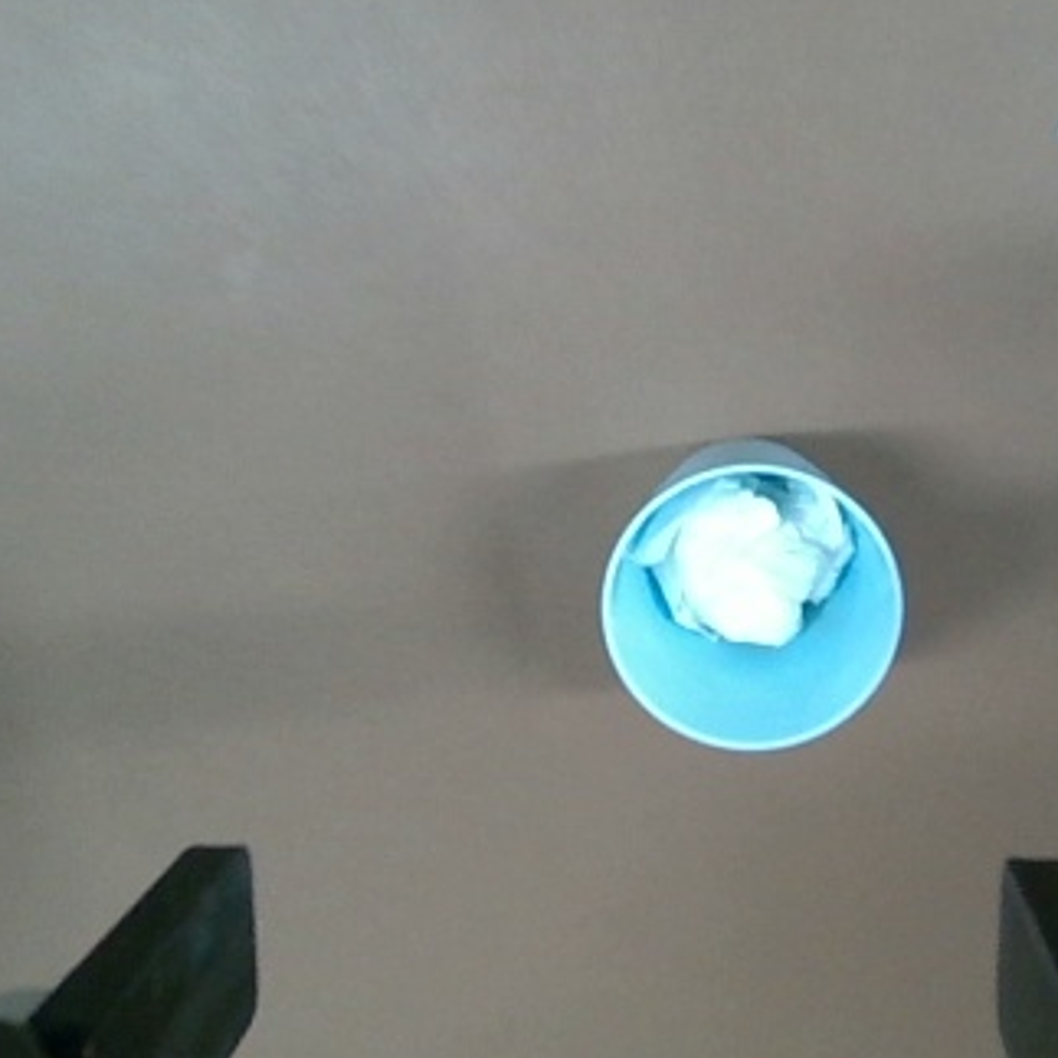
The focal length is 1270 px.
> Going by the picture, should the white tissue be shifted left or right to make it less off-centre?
left
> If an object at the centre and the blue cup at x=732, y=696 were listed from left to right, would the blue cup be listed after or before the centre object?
after
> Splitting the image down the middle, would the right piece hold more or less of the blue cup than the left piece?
more
